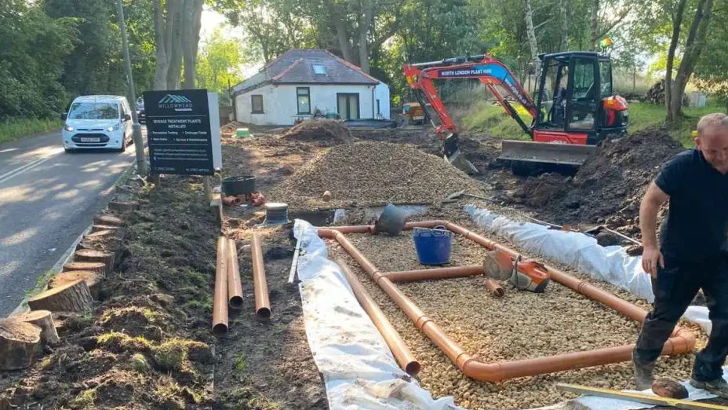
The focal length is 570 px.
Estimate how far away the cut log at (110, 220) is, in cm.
772.7
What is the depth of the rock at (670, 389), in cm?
412.5
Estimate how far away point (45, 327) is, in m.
4.48
